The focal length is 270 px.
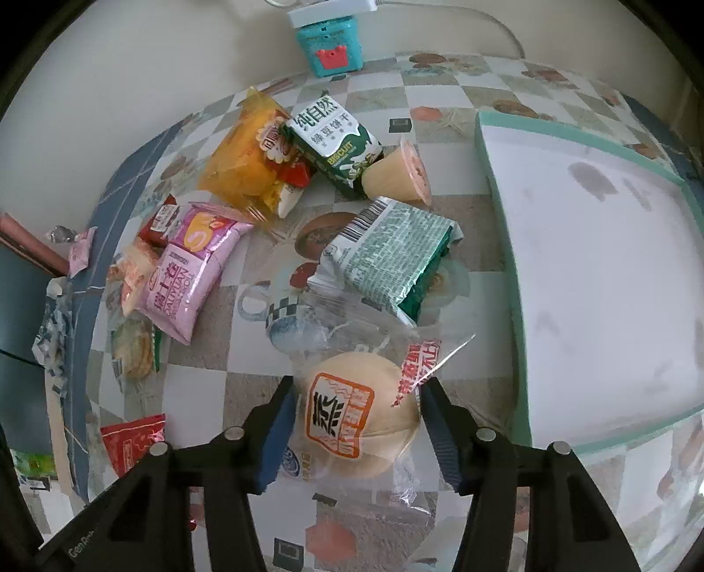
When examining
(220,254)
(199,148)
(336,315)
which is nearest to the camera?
(336,315)

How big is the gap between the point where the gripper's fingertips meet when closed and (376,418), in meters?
0.03

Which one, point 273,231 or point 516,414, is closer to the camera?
point 516,414

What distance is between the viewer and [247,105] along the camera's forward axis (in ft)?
0.50

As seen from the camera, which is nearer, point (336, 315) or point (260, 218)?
point (336, 315)

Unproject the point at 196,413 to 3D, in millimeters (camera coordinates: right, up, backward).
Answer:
(-112, -72, -155)

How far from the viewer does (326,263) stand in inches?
5.61

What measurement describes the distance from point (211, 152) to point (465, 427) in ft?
1.21

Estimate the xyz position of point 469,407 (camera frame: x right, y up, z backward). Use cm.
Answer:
(5.9, -5.1, -12.6)

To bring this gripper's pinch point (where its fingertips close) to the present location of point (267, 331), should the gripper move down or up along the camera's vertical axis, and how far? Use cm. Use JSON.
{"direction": "up", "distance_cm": 2.3}

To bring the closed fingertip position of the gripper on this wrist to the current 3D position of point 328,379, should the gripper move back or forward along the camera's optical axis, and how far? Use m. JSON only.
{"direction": "back", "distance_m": 0.026}

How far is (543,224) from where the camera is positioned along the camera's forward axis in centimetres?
14.4

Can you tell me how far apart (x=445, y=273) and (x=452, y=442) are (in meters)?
0.10

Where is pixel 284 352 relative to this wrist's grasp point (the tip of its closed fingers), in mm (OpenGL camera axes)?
(-44, 11, -27)

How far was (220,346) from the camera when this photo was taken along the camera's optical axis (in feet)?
0.55

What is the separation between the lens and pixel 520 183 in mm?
157

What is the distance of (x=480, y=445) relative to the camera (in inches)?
2.66

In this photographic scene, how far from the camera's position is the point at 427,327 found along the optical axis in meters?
0.14

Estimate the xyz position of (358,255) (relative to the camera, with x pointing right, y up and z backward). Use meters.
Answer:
(0.001, 0.027, -0.134)

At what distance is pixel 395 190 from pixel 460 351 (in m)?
0.10

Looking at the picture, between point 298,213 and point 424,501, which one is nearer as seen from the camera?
point 424,501

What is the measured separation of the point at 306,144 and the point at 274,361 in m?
0.14

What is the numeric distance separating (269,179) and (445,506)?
8.91 inches

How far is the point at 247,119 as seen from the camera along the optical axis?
150mm

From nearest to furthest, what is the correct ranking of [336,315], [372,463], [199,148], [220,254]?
1. [372,463]
2. [336,315]
3. [220,254]
4. [199,148]

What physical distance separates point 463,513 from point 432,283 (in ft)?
0.43

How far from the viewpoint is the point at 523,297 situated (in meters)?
0.13
